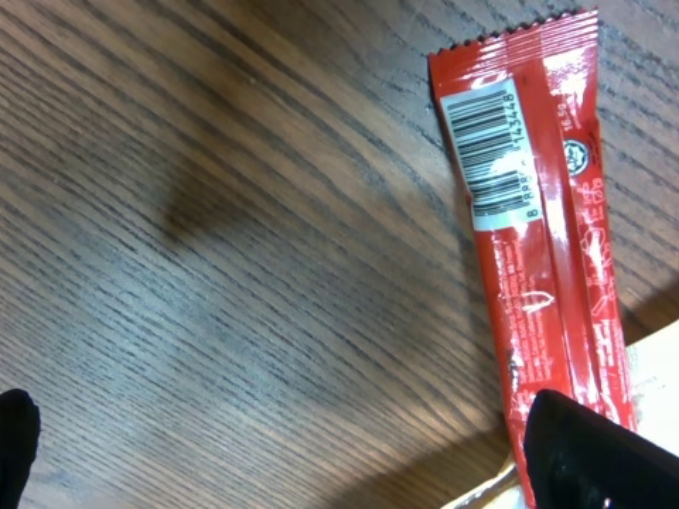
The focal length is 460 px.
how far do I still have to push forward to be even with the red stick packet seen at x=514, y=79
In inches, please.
1.5 in.
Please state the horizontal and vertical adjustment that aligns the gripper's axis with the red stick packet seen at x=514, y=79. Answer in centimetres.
5.4 cm right; 6.3 cm up.
